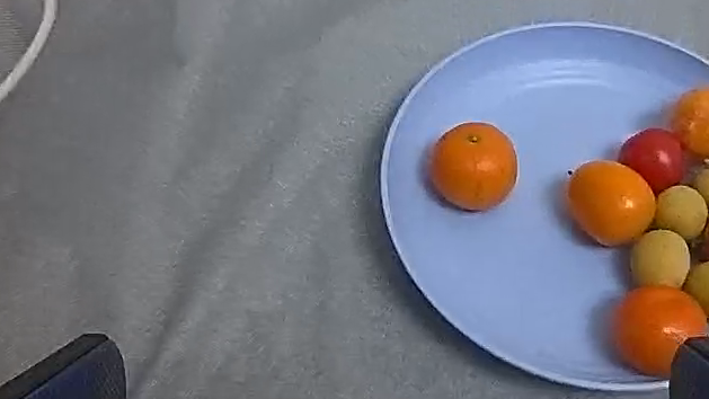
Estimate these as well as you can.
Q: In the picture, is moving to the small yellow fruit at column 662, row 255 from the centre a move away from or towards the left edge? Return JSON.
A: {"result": "away from"}
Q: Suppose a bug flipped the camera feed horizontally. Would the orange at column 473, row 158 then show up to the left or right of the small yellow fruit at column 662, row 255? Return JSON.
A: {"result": "right"}
